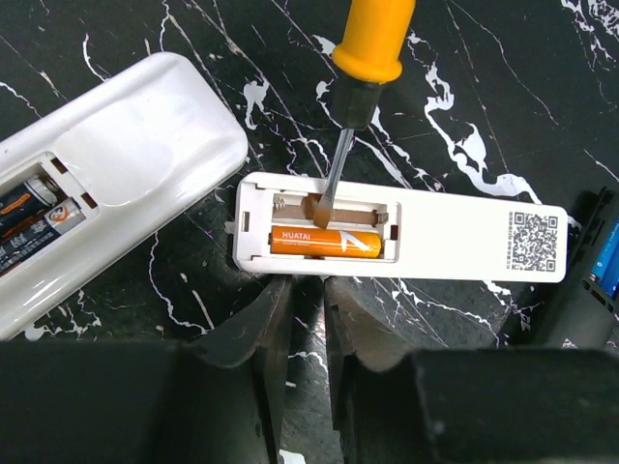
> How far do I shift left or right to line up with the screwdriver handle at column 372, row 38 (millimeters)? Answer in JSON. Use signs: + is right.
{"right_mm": 17}
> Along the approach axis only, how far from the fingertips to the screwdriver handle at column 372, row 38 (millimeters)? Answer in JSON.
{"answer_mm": 16}
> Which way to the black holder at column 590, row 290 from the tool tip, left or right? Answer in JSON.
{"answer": "right"}
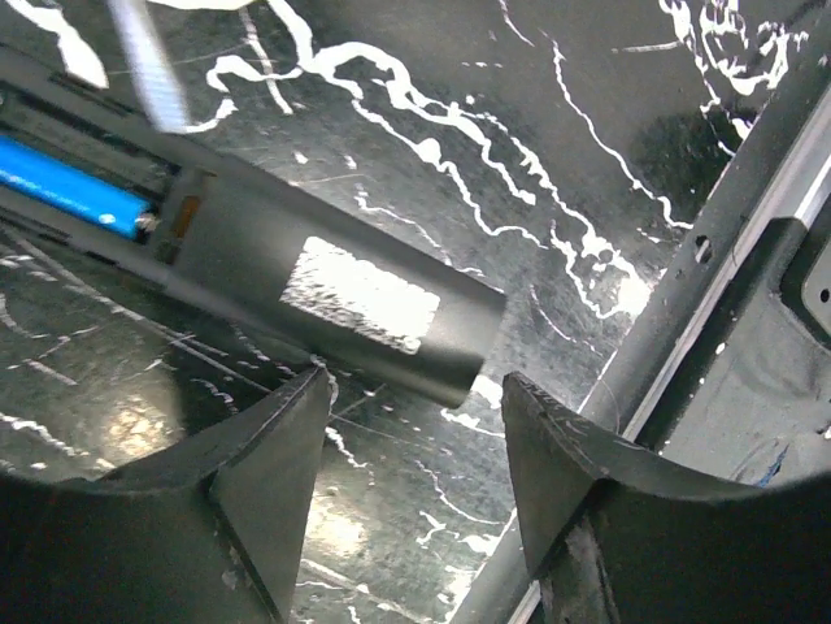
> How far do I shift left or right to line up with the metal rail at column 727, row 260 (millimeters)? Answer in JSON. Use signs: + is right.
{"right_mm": 134}
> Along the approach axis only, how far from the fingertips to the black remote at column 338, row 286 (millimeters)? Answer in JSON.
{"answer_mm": 13}
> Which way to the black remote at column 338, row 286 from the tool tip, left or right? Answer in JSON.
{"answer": "left"}
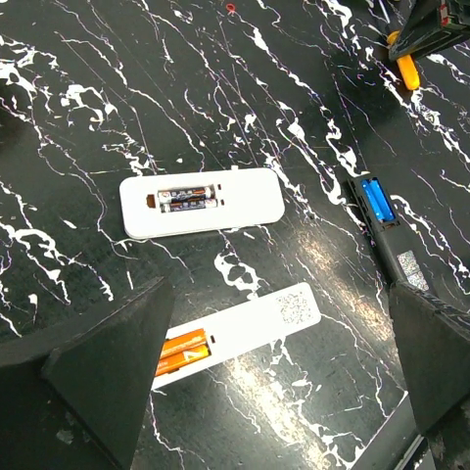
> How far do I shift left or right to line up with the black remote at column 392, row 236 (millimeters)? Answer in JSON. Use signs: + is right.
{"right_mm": 105}
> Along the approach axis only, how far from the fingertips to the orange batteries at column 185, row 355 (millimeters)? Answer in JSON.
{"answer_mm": 30}
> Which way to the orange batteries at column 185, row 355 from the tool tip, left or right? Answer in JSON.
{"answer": "left"}
